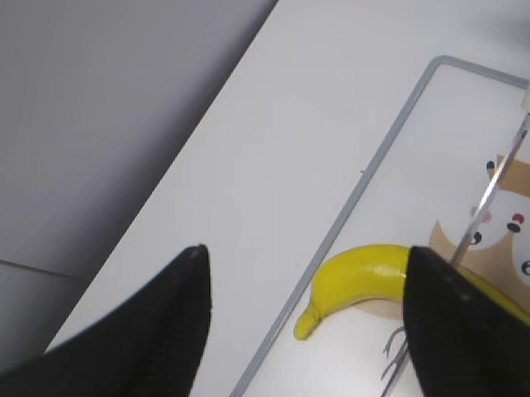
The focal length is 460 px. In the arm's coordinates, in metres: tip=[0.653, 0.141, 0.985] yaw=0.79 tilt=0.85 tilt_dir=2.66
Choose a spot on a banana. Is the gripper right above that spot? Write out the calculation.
Banana: at (370, 271)
Spot straight below the gripper: (403, 344)
Error right in the image ≈ -0.013 m
Error up in the image ≈ 0.040 m
Image right, in the arm's axes = (cos(yaw), sin(yaw)) = (cos(0.79), sin(0.79)) = (0.704, 0.710)
Image up, in the arm's axes = (-sin(yaw), cos(yaw)) = (-0.710, 0.704)
Move = error right × image right + error up × image up = -0.013 × (0.704, 0.710) + 0.040 × (-0.710, 0.704) = (-0.038, 0.019) m
New position = tip + move = (0.653, 0.141) + (-0.038, 0.019) = (0.615, 0.160) m
Distance to move = √((-0.038)² + 0.019²) = 0.042 m
Lined up (within 0.02 m)? 0.042 ≥ 0.02, so no
